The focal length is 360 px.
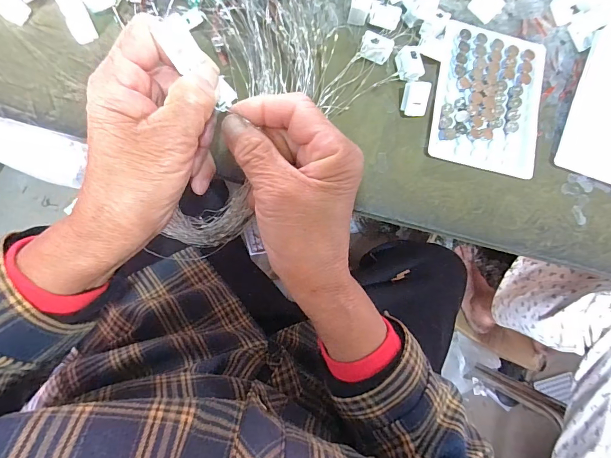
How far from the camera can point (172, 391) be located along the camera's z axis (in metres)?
0.251

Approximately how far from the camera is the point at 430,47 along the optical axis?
0.324 m

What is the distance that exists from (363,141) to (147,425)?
25.2cm

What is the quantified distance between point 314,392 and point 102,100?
272 millimetres

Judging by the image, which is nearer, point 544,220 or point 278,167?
point 278,167

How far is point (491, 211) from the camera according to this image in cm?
32.1

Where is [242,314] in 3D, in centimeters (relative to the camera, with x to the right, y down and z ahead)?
(-6.7, 9.0, 37.9)

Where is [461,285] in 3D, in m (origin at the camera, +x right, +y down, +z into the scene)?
(0.244, 0.089, 0.566)

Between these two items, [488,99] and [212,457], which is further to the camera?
[488,99]

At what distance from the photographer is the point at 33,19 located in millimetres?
280

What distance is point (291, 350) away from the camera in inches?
13.51

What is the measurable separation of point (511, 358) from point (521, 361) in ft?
0.080

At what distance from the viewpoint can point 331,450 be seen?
22.9 cm

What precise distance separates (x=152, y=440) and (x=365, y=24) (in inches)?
13.59

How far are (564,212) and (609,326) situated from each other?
0.315 m

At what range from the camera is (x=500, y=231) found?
320mm

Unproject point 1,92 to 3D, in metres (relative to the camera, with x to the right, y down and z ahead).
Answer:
(-0.228, -0.103, 0.271)

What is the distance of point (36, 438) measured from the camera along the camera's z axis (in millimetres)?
167

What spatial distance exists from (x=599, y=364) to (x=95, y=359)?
25.93 inches

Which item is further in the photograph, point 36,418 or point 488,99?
point 488,99

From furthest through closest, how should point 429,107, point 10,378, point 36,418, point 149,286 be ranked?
point 149,286
point 429,107
point 10,378
point 36,418

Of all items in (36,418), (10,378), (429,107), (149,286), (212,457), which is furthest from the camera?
(149,286)

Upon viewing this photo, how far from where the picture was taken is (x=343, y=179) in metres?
0.203
